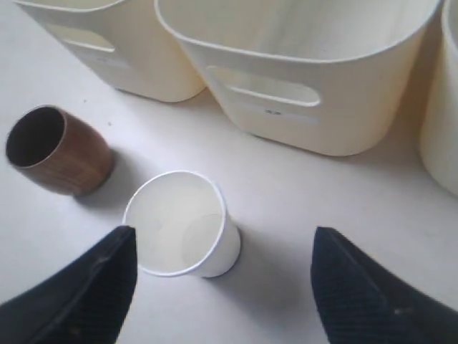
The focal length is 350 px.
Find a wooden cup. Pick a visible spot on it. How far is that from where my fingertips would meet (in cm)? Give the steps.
Where the fingertips would meet: at (226, 250), depth ≈ 12.0 cm
Wooden cup: at (64, 161), depth ≈ 30.6 cm
Forward = object depth - fingertip depth = 30.6 - 12.0 = 18.6 cm
Right of the fingertips ≈ -14.0 cm
Down from the fingertips ≈ -2.8 cm
Distance = √(forward² + right² + down²) = √(18.6² + (-14.0)² + (-2.8)²) = 23.4 cm
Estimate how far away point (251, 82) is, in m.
0.354
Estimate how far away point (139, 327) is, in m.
0.294
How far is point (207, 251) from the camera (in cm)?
30.5
